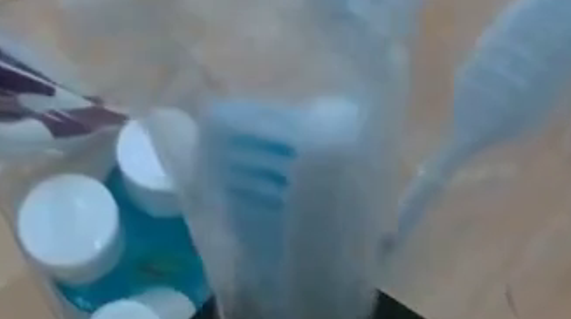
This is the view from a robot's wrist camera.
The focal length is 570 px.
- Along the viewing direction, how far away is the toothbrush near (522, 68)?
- 27.3cm
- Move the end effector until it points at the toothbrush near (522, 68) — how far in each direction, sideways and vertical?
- right by 12.9cm / up by 1.7cm
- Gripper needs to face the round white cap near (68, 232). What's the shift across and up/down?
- left by 4.7cm / up by 0.3cm
